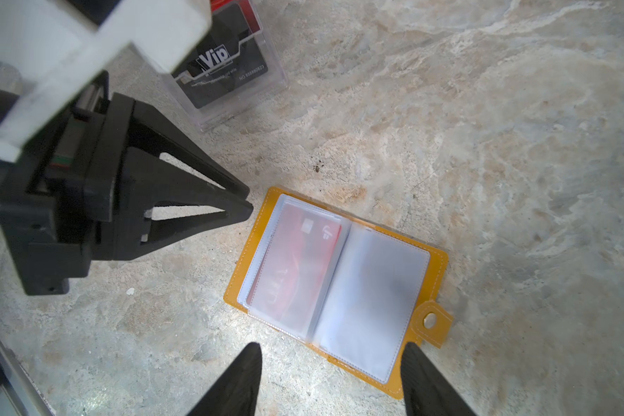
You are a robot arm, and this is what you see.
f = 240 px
The distance from the fingertips to the red VIP credit card at (292, 271) is 10 cm.
